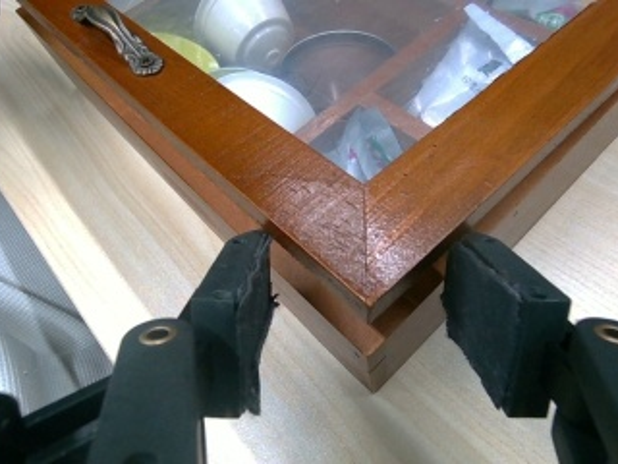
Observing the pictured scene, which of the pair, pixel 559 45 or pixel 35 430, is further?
pixel 559 45

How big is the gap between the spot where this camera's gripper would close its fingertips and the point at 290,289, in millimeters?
21

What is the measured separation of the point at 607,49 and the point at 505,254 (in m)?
0.079

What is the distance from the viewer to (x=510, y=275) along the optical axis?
7.5 centimetres

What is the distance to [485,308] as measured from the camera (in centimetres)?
7.9

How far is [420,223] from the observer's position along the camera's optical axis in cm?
8.8

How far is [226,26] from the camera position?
0.207 m

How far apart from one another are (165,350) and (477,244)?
64 millimetres

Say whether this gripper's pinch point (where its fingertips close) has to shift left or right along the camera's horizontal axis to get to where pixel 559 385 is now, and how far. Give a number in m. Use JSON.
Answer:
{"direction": "right", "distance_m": 0.030}

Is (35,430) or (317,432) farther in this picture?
(317,432)

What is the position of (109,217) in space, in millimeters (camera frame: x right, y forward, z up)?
(-97, 207, 7)

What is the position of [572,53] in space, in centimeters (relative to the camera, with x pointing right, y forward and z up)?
(7.5, 11.6, 5.1)

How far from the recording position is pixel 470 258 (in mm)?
83

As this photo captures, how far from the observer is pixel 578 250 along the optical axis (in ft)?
0.521

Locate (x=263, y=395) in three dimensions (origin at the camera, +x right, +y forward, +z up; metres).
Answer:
(-0.016, 0.149, -0.058)

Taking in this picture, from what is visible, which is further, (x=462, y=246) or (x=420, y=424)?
(x=420, y=424)

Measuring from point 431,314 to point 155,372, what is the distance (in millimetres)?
78

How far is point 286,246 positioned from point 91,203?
6.31 inches

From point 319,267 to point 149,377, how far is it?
4.1cm

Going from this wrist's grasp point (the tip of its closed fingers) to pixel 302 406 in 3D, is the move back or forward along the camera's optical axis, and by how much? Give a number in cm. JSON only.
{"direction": "forward", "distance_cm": 3.2}

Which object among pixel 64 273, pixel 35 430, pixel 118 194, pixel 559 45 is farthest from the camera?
pixel 118 194

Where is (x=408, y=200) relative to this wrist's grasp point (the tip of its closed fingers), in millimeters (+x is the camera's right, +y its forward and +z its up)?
(10, -20, 13)

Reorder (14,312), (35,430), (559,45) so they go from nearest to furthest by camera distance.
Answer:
(35,430) < (559,45) < (14,312)

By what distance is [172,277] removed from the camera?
0.182 meters

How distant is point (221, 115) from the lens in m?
0.122

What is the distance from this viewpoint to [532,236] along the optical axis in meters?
0.165
